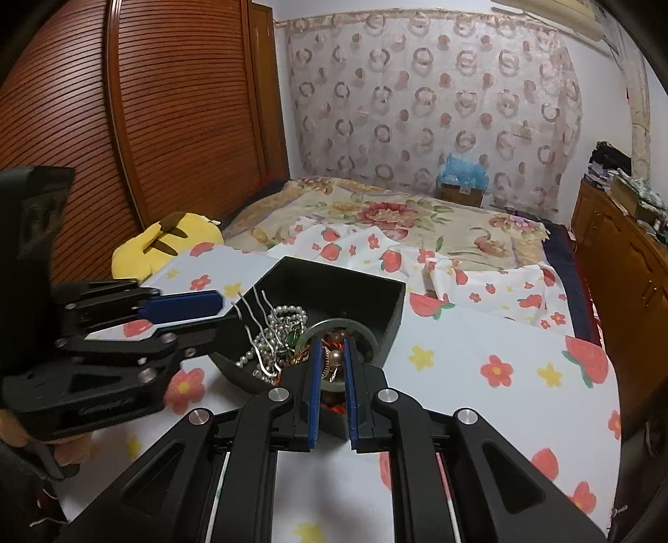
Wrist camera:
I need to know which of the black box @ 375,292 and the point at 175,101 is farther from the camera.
the point at 175,101
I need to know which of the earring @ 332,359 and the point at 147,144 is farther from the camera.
the point at 147,144
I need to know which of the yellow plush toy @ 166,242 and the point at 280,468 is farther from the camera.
the yellow plush toy @ 166,242
